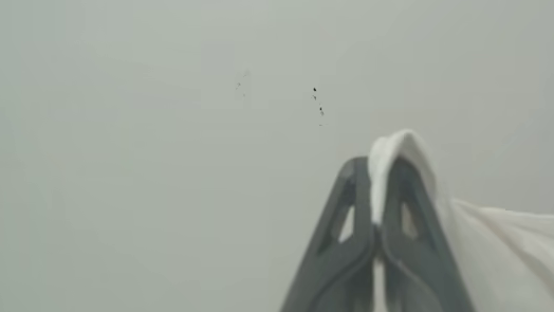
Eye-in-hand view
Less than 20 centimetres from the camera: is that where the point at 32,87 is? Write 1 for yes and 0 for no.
0
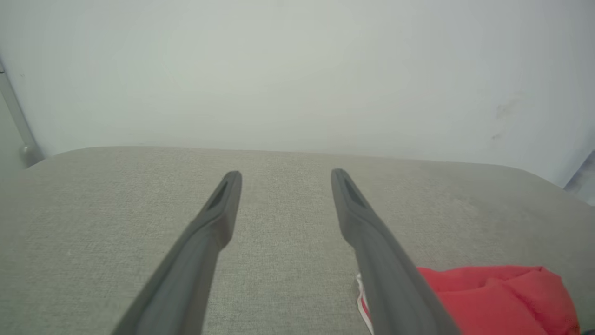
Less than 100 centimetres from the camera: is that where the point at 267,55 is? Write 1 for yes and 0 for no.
1
